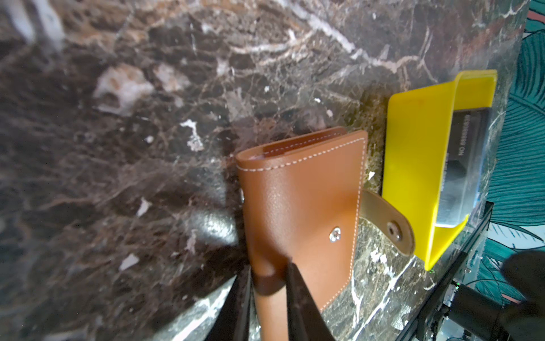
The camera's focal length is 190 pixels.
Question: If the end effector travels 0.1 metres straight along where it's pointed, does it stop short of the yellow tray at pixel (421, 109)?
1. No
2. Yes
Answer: 1. No

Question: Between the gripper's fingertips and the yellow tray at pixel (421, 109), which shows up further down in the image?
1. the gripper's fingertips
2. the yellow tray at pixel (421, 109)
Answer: 1. the gripper's fingertips

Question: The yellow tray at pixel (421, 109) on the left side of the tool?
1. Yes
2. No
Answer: 2. No

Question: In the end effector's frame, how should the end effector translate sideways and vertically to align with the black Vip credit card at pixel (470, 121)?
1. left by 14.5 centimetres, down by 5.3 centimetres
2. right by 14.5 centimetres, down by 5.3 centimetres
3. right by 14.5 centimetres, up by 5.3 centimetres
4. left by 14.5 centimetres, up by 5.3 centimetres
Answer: 3. right by 14.5 centimetres, up by 5.3 centimetres

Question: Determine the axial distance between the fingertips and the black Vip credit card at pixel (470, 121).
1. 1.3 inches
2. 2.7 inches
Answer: 2. 2.7 inches

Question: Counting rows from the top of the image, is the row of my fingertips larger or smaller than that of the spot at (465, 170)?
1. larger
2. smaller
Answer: 1. larger

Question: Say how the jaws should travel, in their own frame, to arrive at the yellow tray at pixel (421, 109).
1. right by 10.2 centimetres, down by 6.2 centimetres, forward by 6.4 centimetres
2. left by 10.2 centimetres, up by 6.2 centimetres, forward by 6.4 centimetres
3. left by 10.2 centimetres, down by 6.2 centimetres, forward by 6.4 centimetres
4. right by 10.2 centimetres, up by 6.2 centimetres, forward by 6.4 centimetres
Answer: 4. right by 10.2 centimetres, up by 6.2 centimetres, forward by 6.4 centimetres

